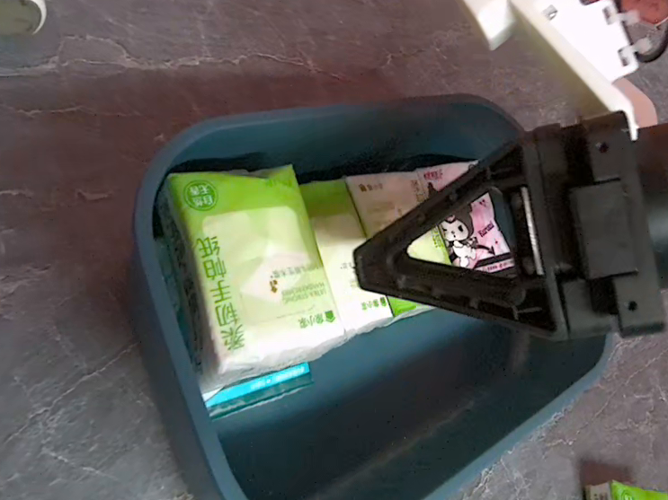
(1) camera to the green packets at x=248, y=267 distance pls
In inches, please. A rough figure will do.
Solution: about 9 inches
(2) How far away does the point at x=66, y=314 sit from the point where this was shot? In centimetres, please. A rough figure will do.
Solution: about 26 centimetres
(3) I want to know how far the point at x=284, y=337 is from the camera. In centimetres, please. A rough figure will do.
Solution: about 23 centimetres
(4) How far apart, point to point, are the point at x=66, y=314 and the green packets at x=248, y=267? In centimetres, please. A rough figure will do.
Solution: about 8 centimetres
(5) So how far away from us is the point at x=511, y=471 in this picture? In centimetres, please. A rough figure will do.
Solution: about 34 centimetres
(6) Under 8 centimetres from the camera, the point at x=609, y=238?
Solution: nope
